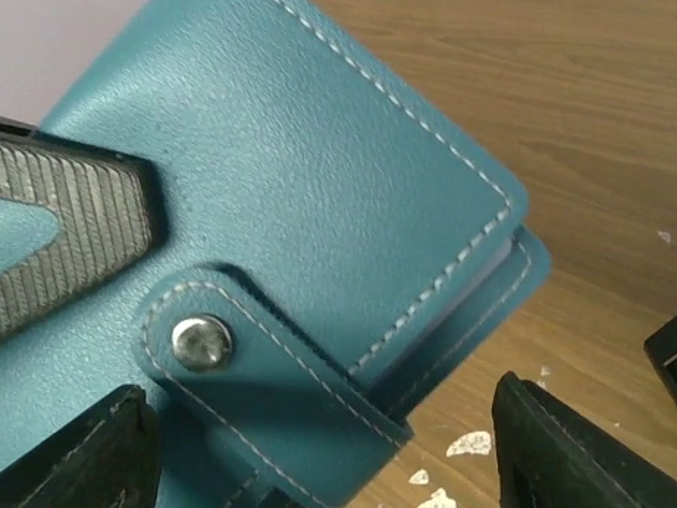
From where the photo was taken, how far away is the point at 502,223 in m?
0.09

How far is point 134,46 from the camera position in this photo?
92 mm

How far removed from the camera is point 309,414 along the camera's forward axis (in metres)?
0.10

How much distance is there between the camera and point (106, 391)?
101 mm

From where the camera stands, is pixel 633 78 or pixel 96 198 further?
pixel 633 78

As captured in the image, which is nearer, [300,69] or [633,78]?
[300,69]

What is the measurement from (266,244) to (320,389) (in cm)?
2.6

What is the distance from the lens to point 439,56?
1.704 feet

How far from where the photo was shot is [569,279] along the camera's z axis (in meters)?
0.37

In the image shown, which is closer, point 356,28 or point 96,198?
point 96,198

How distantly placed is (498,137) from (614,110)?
0.08 meters

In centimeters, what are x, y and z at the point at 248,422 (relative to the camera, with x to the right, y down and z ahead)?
(-1.5, 2.8, 9.7)

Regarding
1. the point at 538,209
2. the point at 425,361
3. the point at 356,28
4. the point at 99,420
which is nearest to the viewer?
the point at 99,420

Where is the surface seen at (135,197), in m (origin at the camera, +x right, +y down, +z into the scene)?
(-0.033, -0.009, 0.091)

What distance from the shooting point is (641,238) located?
0.36m

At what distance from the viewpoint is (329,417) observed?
97 millimetres

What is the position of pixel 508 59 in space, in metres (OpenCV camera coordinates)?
(0.146, -0.167, 0.485)

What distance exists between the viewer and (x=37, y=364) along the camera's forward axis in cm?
10.0

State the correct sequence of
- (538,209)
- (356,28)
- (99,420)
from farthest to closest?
(356,28) → (538,209) → (99,420)

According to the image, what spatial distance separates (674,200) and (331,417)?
353 millimetres

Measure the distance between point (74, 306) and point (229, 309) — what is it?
2.8cm

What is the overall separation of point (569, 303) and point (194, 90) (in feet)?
1.06

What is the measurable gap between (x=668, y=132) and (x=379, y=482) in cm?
30.2
